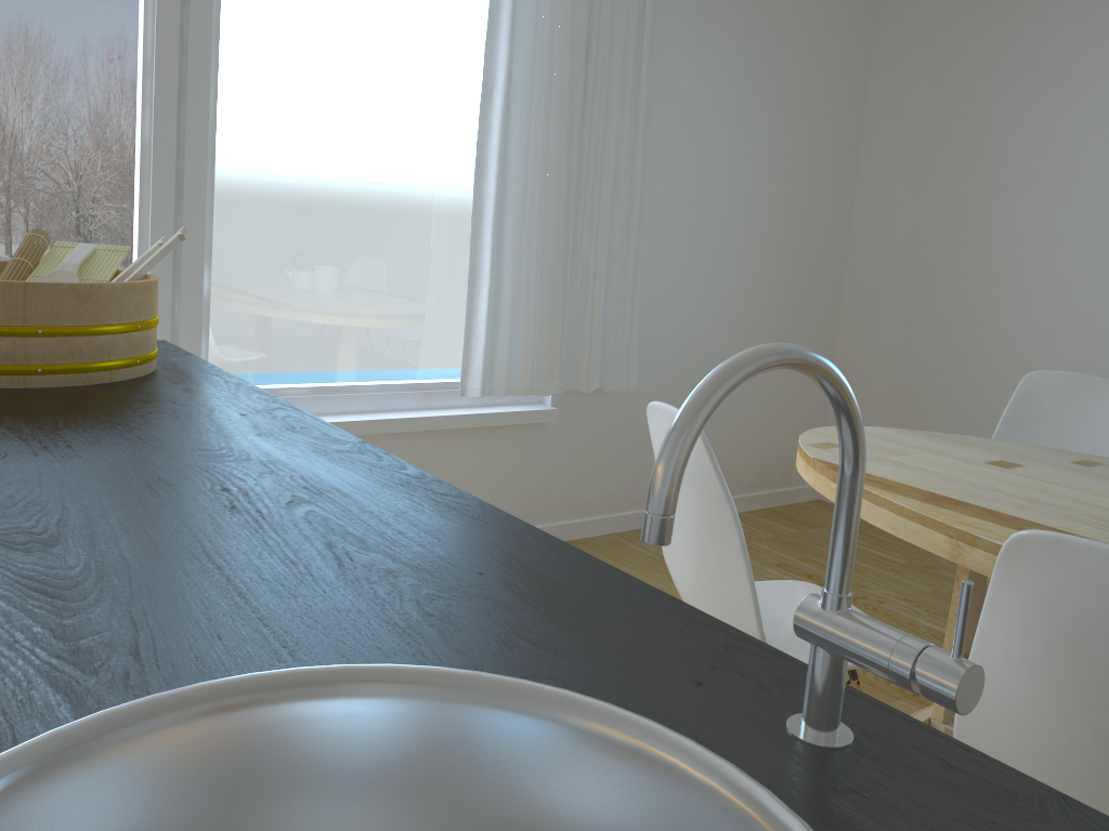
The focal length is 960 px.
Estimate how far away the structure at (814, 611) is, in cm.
44.6
